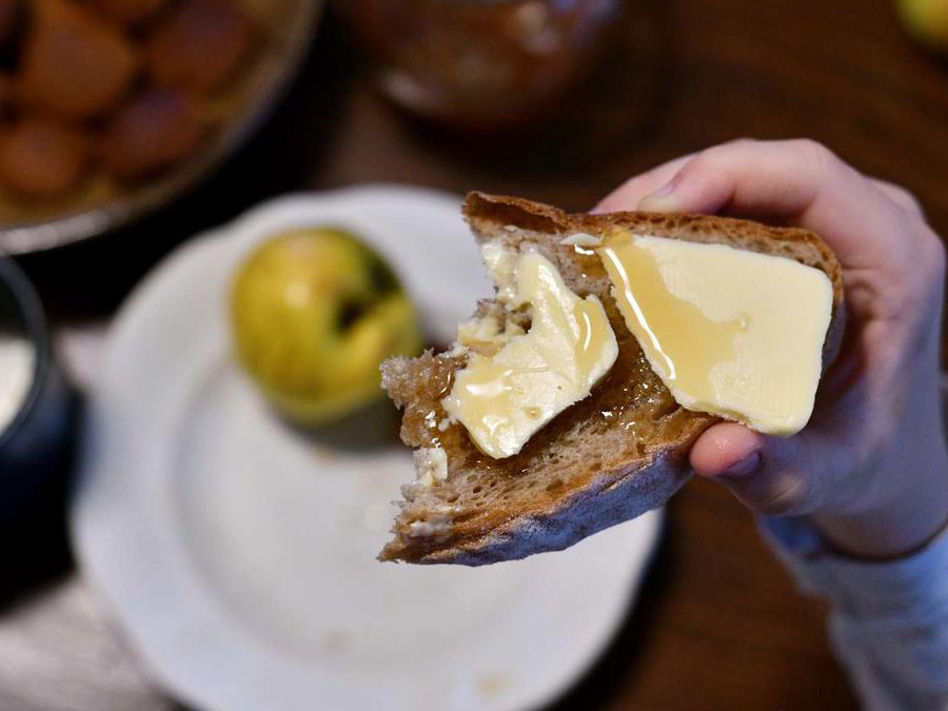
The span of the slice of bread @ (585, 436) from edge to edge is 3.3 inches.
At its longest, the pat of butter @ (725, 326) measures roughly 2.4 inches.
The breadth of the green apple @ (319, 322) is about 2.4 inches.
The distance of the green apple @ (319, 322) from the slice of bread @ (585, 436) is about 6.0 inches.
